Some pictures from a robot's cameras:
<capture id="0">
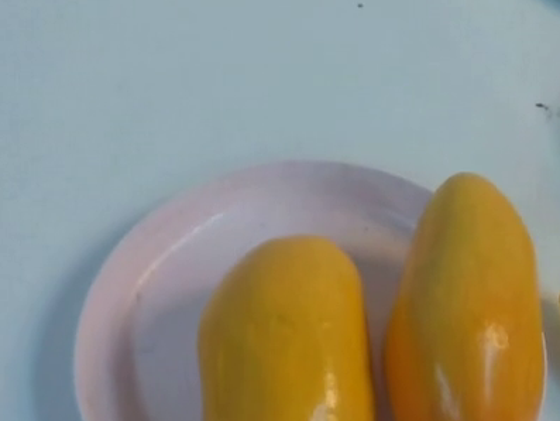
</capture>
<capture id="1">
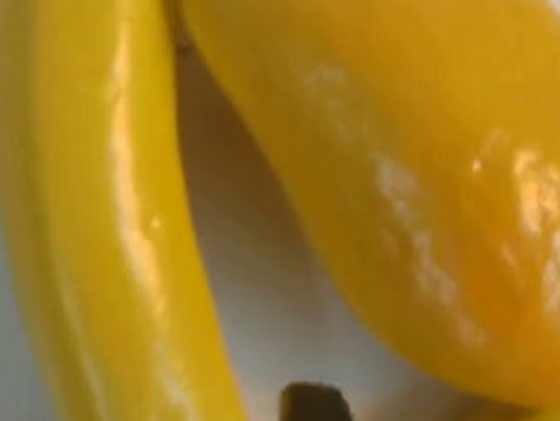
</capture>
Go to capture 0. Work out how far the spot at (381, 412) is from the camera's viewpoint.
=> 34 centimetres.
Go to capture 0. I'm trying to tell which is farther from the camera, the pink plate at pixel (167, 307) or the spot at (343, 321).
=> The pink plate at pixel (167, 307).
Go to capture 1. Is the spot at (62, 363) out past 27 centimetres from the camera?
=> No.
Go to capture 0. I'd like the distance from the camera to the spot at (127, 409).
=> 34 centimetres.
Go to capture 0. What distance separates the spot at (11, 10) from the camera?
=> 51 centimetres.
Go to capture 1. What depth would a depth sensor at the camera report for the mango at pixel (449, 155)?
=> 18 centimetres.
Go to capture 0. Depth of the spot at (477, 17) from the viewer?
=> 50 centimetres.
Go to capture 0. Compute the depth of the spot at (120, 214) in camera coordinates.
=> 41 centimetres.
